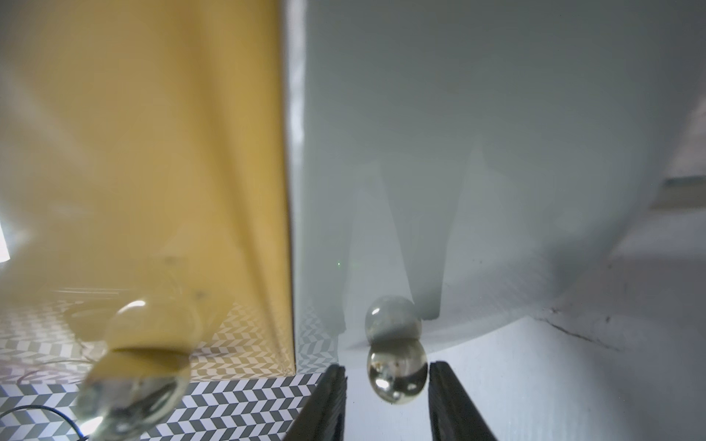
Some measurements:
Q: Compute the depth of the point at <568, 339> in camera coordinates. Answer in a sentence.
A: The camera is separated from the point at <568, 339> by 84mm.
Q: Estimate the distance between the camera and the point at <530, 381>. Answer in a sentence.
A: Measured from the camera, the point at <530, 381> is 95mm away.
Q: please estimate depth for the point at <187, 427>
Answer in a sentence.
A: Looking through the camera, the point at <187, 427> is about 529mm away.
